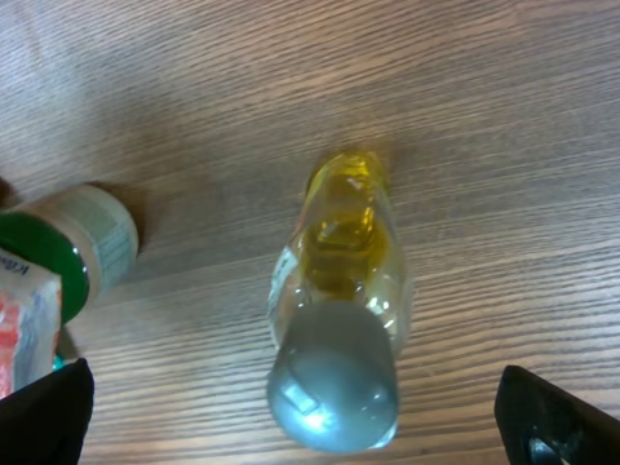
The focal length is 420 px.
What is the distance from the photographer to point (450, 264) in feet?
0.834

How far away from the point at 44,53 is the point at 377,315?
0.801 feet

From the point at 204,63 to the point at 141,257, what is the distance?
0.132 meters

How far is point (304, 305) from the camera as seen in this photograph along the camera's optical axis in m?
0.112

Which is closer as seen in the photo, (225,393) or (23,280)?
(23,280)

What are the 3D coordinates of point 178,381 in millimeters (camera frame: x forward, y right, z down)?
(313, -99, 113)

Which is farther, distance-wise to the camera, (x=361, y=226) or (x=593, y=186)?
(x=593, y=186)

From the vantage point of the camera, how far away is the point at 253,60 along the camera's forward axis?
223 mm

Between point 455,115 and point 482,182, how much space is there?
41 mm

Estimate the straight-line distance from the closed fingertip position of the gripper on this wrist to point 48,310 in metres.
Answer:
0.138

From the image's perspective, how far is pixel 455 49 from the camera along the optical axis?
8.34 inches

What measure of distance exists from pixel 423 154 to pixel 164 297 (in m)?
0.192

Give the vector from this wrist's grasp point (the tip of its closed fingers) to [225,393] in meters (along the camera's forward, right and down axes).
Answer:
(0.217, -0.060, 0.086)

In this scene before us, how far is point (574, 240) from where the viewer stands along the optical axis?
0.792ft

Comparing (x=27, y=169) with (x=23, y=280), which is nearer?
(x=23, y=280)

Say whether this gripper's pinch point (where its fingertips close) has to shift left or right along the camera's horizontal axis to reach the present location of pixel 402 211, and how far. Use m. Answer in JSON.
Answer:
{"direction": "right", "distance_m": 0.057}

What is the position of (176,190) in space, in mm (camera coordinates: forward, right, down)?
(256, -83, -26)

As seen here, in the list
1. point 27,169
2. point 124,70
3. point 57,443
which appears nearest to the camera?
point 57,443

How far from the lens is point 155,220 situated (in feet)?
0.868

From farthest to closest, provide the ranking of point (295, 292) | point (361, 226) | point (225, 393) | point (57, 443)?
1. point (225, 393)
2. point (361, 226)
3. point (295, 292)
4. point (57, 443)

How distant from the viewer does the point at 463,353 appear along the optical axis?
0.277 metres

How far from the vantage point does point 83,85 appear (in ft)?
0.780

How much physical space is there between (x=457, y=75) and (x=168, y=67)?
155mm

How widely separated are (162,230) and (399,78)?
6.68 inches

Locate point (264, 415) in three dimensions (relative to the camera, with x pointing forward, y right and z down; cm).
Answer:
(31.6, -3.5, 13.8)

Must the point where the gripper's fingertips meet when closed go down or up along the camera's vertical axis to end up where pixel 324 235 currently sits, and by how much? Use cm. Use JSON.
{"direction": "up", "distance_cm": 3.4}

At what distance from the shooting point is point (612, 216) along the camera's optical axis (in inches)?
9.21
